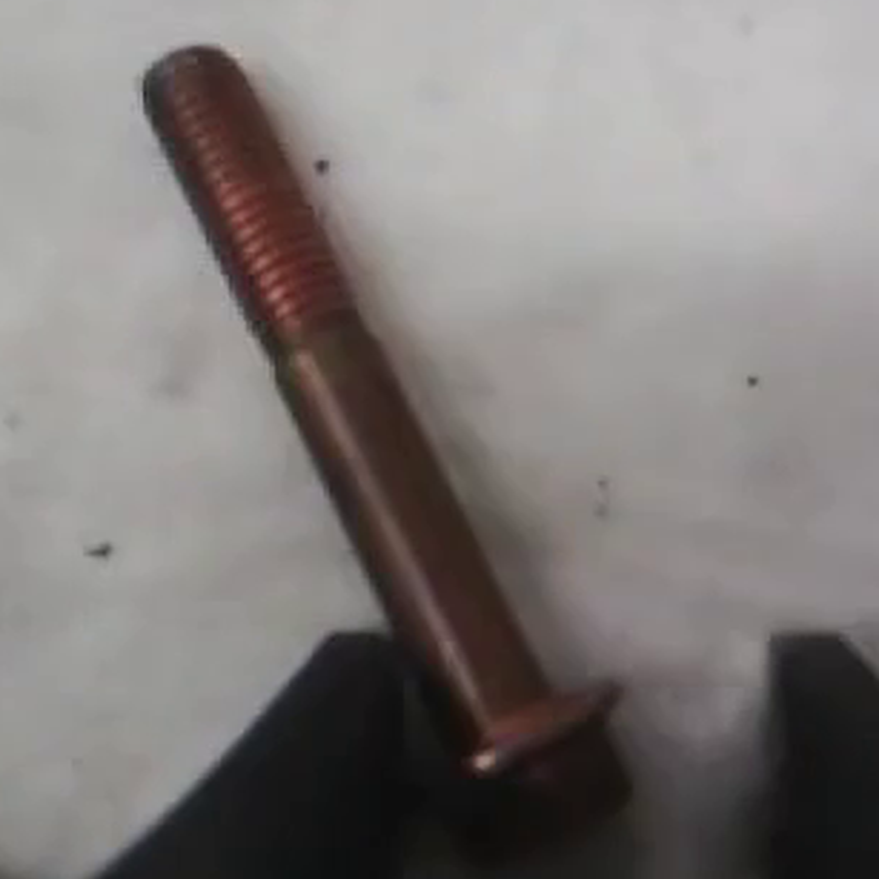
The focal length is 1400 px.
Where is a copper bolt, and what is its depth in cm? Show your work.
Location: (367, 430)
Endpoints: (237, 62), (560, 833)
Size in pixels = √((560 − 237)² + (833 − 62)²) = 836 px
True size ≈ 7.1 cm
Depth = focal length × true size / size in pixels = 1400 × 7.1 / 836 = 11.9 cm
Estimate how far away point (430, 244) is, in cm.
12.9
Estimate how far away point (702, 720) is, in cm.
12.5
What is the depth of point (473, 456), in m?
0.13
